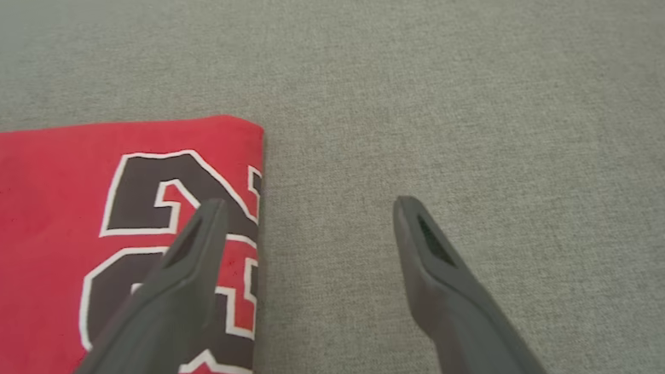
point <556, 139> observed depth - 20.3 centimetres
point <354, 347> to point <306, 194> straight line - 7.3 centimetres
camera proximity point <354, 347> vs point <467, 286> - Point <467, 286>
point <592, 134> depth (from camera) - 20.4 centimetres
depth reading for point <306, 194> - 19.9 centimetres
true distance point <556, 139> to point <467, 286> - 15.3 centimetres
